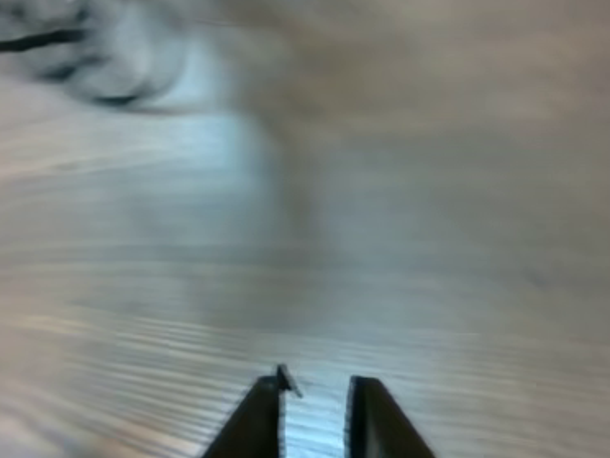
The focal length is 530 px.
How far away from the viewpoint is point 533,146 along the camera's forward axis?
270 millimetres

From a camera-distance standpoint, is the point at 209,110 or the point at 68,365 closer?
the point at 209,110

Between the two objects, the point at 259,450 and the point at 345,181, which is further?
the point at 345,181

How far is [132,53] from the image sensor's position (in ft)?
1.385

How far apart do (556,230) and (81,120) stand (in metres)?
0.389

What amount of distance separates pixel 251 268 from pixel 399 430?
308 mm

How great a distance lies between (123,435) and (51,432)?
0.353 feet

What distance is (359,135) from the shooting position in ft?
1.057

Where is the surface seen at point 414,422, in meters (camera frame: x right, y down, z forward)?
(0.066, 0.115, 0.320)

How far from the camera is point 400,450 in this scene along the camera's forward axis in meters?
0.067

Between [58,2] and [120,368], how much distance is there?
32.5 centimetres

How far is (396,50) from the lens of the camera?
30.5cm

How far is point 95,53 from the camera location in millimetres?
445

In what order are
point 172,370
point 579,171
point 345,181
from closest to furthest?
point 579,171 < point 345,181 < point 172,370

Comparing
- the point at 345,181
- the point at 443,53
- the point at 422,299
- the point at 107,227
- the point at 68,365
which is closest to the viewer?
the point at 443,53

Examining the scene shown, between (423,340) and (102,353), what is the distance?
298 mm

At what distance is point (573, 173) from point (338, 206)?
13.6cm

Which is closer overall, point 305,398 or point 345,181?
point 345,181

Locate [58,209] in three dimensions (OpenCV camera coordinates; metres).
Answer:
(-0.225, -0.018, 0.490)

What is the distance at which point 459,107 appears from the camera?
288mm

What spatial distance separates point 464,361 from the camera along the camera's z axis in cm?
30.1

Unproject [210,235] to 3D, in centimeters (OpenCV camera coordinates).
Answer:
(-6.9, 0.4, 39.4)

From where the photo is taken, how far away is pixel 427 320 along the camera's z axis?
310 mm
